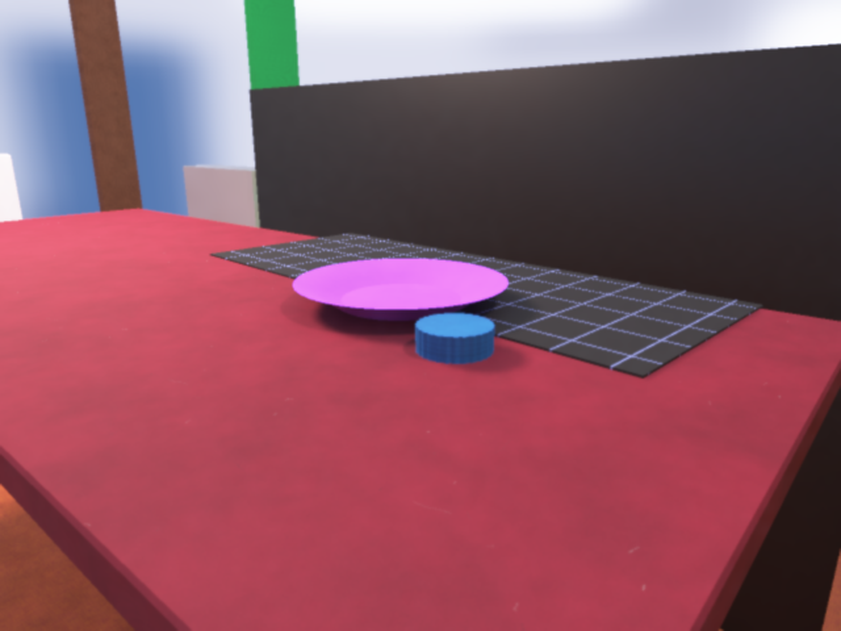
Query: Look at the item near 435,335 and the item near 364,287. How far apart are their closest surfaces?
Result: Approx. 0.7 centimeters.
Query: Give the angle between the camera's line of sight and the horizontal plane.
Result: Approx. 17°.
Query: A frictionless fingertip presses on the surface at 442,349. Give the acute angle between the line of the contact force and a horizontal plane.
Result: Approx. 0°.
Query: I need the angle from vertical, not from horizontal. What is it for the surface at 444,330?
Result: Approx. 89°.
